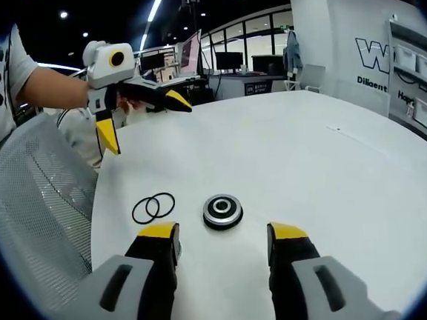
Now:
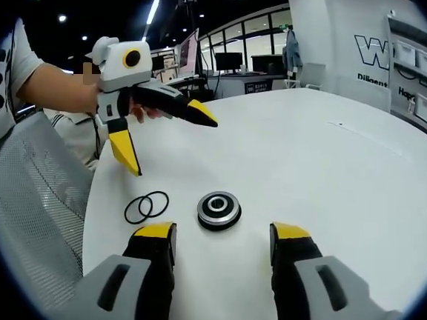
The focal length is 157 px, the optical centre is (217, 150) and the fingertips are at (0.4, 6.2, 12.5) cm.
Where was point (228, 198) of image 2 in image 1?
[231, 200]
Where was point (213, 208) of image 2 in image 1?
[217, 209]
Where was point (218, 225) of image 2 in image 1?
[222, 225]
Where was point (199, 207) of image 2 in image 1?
[204, 208]
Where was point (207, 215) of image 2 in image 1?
[212, 216]
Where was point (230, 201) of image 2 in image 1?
[233, 203]
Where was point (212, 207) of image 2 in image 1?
[217, 208]
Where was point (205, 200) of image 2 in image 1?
[210, 202]
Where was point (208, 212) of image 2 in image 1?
[213, 213]
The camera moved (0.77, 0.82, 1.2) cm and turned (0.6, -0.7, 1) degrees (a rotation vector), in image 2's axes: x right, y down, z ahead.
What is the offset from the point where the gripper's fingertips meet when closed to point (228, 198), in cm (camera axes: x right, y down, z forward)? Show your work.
Same point in image 1: (231, 200)
Lens distortion: small
Without the rotation = (231, 200) rotated by (-0.6, 0.7, -1) degrees = (234, 202)
Disparity in x = 234 − 228 = 6 px, too small to triangulate
Estimated depth ≈ 15.5 cm
Right of the camera = (x − centre x) × depth ÷ focal length = (228 − 217) × 15.5 ÷ 157 = 1.1 cm
Down from the camera = (y − centre y) × depth ÷ focal length = (198 − 150) × 15.5 ÷ 157 = 4.7 cm
From the fingertips = (right, down, depth) − fingertips = (1.1, 4.7, 15.5) − (0.4, 6.2, 12.5) = (0.7, -1.5, 3.0) cm
Would closing now pinch that exact spot? no
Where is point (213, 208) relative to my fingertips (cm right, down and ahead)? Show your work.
Same point in image 1: (217, 209)
Lens distortion: small
Without the rotation = (217, 209) rotated by (-0.6, 0.7, -1) degrees = (220, 211)
Disparity in x = 220 − 213 = 7 px, too small to triangulate
Estimated depth ≈ 14.4 cm
Right of the camera ≈ -0.4 cm
Down from the camera ≈ 5.6 cm
From the fingertips = (right, down, depth) − fingertips = (-0.4, 5.6, 14.4) − (0.4, 6.2, 12.5) = (-0.8, -0.6, 1.9) cm
Would closing now pinch that exact spot? no
